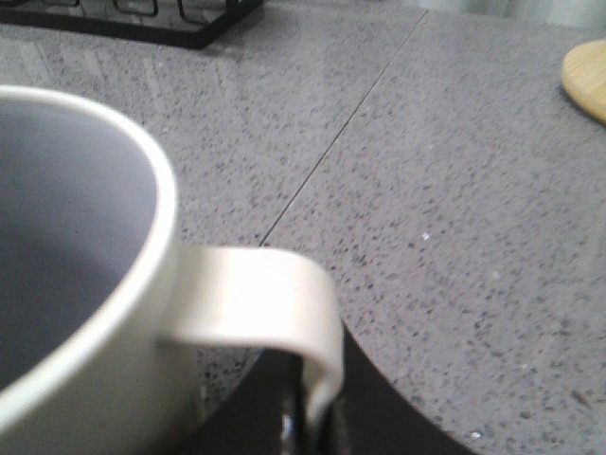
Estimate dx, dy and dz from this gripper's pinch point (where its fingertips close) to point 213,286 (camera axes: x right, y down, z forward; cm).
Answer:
(-1.7, -2.1, -4.4)

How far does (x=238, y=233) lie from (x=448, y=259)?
8.8 centimetres

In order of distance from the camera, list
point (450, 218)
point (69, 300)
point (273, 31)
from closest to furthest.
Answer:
point (69, 300), point (450, 218), point (273, 31)

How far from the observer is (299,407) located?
0.081 metres

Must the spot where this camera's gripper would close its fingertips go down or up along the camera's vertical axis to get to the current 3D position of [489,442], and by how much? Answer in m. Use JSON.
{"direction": "down", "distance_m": 0.033}

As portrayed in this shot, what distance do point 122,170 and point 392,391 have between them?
6.4 centimetres

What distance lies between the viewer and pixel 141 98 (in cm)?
29.4

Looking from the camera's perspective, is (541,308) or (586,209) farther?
(586,209)

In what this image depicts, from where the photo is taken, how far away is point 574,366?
15.3 cm

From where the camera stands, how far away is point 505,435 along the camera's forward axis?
0.447 feet

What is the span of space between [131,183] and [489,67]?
0.307 meters

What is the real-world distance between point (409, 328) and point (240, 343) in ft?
0.358

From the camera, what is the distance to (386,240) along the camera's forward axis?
0.198 meters

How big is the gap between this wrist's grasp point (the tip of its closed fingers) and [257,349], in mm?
45

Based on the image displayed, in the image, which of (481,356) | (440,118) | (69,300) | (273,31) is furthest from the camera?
(273,31)

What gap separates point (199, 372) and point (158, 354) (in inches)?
3.38

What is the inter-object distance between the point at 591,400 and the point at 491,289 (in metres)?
0.047

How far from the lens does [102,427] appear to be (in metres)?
0.064

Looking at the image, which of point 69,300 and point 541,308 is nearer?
point 69,300

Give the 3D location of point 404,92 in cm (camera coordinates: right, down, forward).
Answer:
(6.8, -8.0, 30.2)

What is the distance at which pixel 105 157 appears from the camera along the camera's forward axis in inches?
3.64

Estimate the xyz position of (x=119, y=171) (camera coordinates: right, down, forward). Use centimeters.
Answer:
(-3.6, -0.9, 9.3)

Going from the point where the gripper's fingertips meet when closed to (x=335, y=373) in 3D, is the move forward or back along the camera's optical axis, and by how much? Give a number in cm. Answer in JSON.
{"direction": "back", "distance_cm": 4.4}

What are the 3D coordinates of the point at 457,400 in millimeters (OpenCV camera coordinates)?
(48, 56, 144)

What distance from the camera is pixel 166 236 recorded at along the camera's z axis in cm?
6.7

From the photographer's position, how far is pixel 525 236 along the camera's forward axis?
0.656 feet

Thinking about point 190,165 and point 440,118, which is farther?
point 440,118
